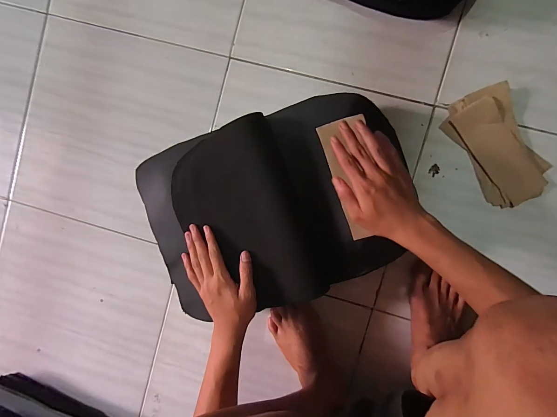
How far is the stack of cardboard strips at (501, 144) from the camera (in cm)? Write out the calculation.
Opposite edges: (466, 94), (523, 202)
Real size: about 21.6 cm
Size in the image = sqrt((523 - 466)^2 + (202 - 94)^2) = 122 px
Focal length: about 280 px
Depth = focal length * real size / size in the image = 280 * 21.6 / 122 = 49.6 cm
